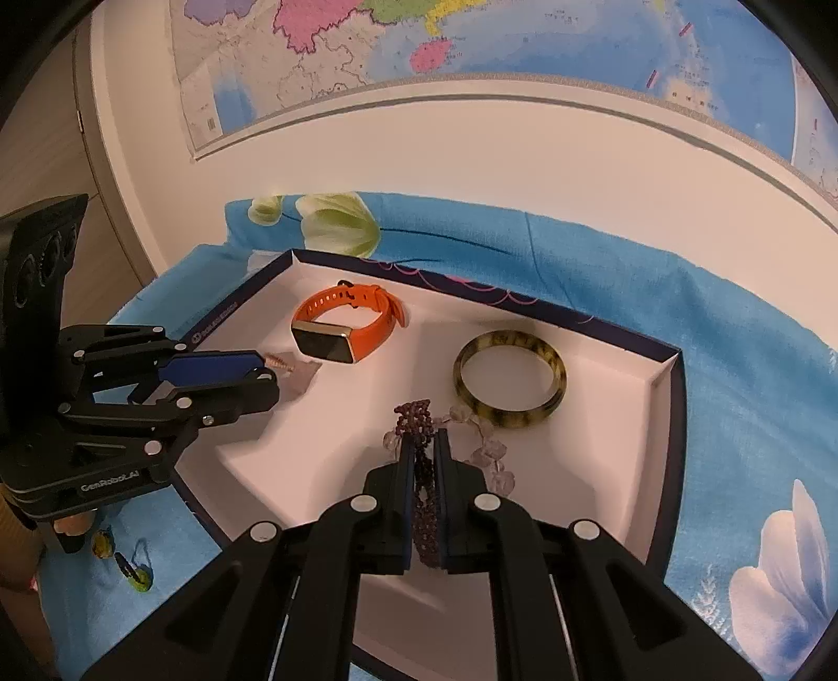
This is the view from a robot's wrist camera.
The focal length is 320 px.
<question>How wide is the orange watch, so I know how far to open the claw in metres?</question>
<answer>0.07 metres</answer>
